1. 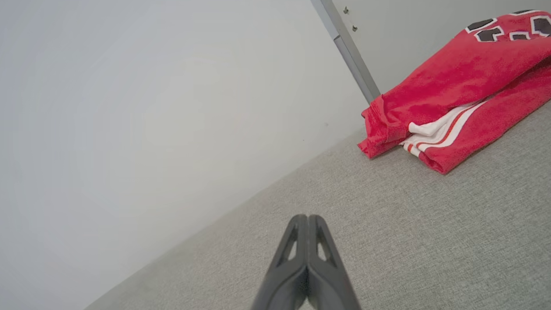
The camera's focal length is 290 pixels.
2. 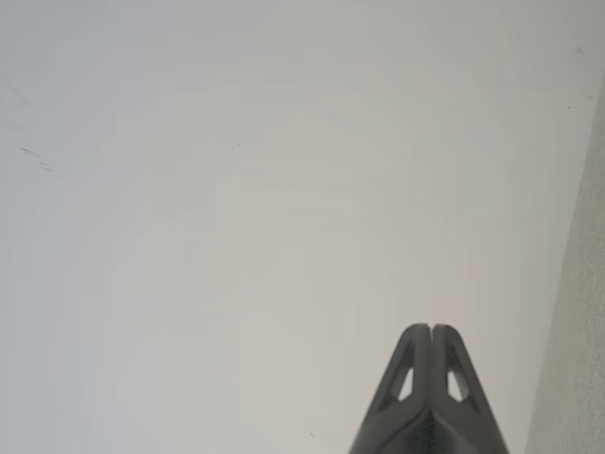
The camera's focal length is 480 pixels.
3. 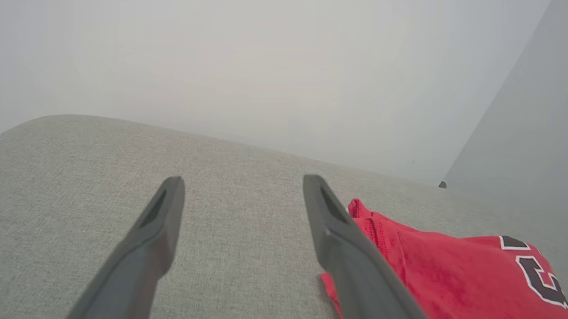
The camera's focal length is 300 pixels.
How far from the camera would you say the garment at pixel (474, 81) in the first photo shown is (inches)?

10.1 in

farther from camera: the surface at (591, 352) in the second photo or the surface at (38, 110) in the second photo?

the surface at (38, 110) in the second photo

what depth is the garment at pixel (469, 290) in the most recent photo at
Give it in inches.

9.8 in

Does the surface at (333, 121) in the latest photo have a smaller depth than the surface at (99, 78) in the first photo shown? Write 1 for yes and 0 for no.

0

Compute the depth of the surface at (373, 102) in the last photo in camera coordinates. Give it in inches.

27.5 in

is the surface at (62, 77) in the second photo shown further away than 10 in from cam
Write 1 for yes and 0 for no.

1

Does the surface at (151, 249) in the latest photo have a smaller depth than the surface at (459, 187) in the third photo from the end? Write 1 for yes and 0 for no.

1

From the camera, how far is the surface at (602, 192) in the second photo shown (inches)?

10.9 in

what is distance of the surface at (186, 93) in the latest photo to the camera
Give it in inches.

25.7 in

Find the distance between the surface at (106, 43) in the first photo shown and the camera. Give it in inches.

20.8 in

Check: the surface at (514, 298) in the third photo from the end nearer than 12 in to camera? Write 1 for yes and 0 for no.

1

